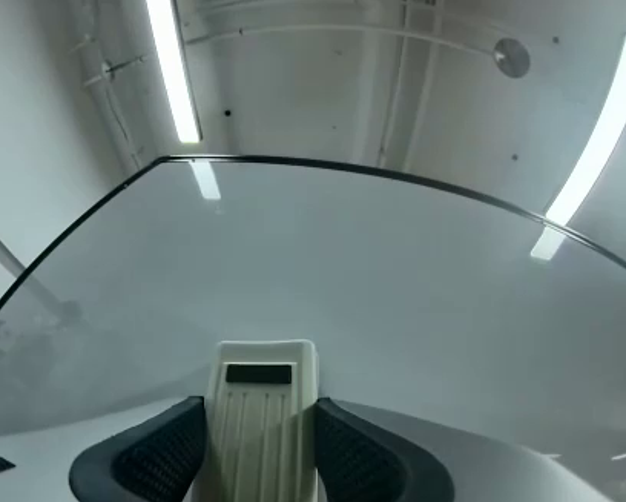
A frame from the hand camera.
Query: Out of point (303, 151) and the eraser, which is closer in?
Result: the eraser
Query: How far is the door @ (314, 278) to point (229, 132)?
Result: door not visible
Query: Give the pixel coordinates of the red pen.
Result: no red pen in view
Query: Point (395, 415) is how far from point (244, 281)?
Result: 0.4 feet
